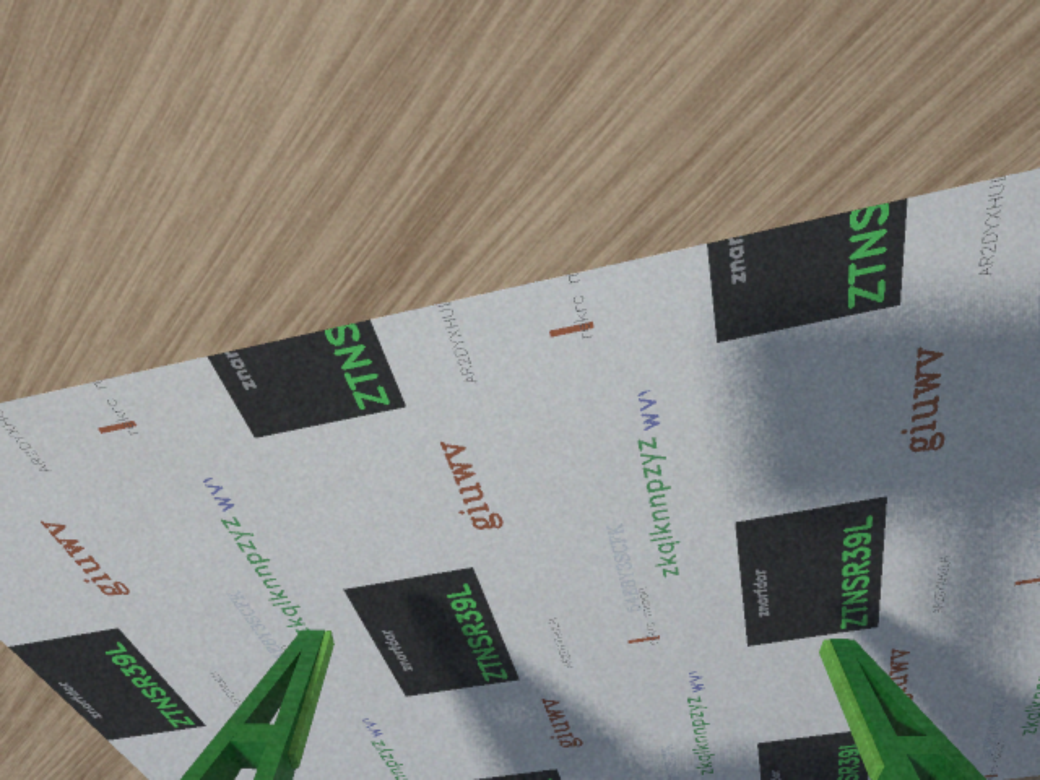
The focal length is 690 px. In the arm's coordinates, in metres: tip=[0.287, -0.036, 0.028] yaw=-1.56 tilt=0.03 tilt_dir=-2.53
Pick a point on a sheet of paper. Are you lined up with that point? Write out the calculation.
Sheet of paper: pixel (571, 514)
Spot straight below the gripper: (568, 542)
Gap right in the image ≈ 0.000 m
Gap up in the image ≈ 0.009 m
Image right, in the arm's axes = (cos(yaw), sin(yaw)) = (cos(-1.56), sin(-1.56)) = (0.011, -1.000)
Image up, in the arm's axes = (-sin(yaw), cos(yaw)) = (1.000, 0.011)
Move = gap right × image right + gap up × image up = 0.000 × (0.011, -1.000) + 0.009 × (1.000, 0.011) = (0.009, 0.000) m
Goal = tip + move = (0.287, -0.036) + (0.009, 0.000) = (0.296, -0.036) m
Length of the move = √(0.009² + 0.000²) = 0.009 m
Lined up (within 0.02 m)? 0.009 < 0.02, so yes
